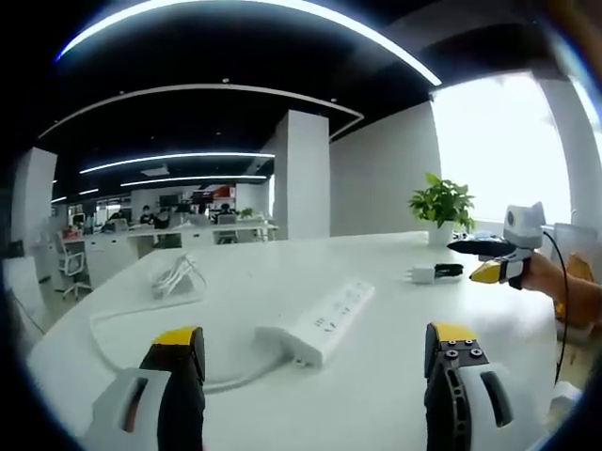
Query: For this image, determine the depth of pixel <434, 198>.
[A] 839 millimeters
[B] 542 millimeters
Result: A
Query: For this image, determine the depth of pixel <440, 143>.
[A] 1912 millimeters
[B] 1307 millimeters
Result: A
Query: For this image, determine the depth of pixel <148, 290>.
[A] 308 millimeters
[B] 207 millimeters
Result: A
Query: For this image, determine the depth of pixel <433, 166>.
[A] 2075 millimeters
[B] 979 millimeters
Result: A
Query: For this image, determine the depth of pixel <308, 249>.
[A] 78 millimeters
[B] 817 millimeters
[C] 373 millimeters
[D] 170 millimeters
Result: B
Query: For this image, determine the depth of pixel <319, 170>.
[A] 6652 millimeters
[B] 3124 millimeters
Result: B
